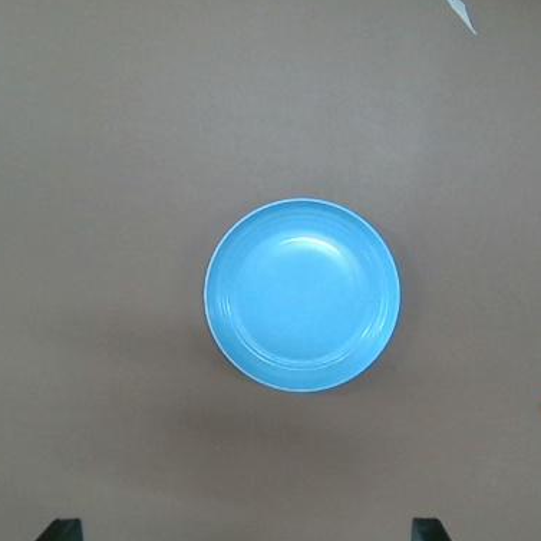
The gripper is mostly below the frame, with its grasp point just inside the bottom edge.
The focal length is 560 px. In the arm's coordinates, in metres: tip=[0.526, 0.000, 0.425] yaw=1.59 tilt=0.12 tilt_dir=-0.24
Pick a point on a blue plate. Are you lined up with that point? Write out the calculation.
Blue plate: at (302, 294)
Where the gripper would land: (286, 296)
Offset right in the image ≈ 0.016 m
Offset up in the image ≈ 0.001 m
Image right, in the arm's axes = (cos(yaw), sin(yaw)) = (cos(1.59), sin(1.59)) = (-0.019, 1.000)
Image up, in the arm's axes = (-sin(yaw), cos(yaw)) = (-1.000, -0.019)
Move = offset right × image right + offset up × image up = 0.016 × (-0.019, 1.000) + 0.001 × (-1.000, -0.019) = (-0.001, 0.016) m
New position = tip + move = (0.526, 0.000) + (-0.001, 0.016) = (0.525, 0.016) m
Length of the move = √((-0.001)² + 0.016²) = 0.016 m
Lined up (within 0.02 m)? 0.016 < 0.02, so yes
